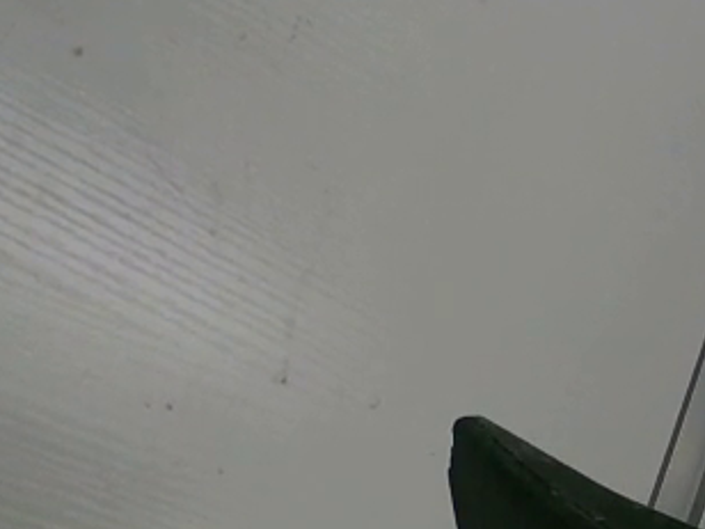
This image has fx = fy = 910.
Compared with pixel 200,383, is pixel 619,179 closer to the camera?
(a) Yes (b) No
(b)
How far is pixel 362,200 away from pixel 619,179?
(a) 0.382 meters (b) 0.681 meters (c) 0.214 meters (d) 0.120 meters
(d)
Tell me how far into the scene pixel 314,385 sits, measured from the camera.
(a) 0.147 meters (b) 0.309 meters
(b)
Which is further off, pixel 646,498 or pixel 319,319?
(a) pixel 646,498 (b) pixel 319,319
(a)
